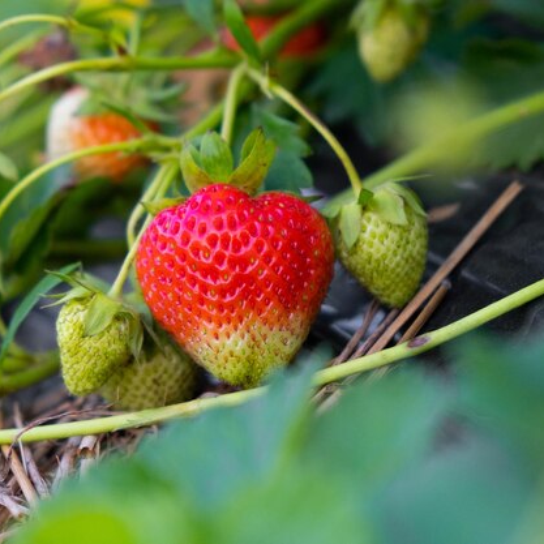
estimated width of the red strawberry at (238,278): 3.6 cm.
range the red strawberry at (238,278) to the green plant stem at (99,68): 7.1 cm.
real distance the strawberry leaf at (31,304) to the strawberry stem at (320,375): 6.4 cm.
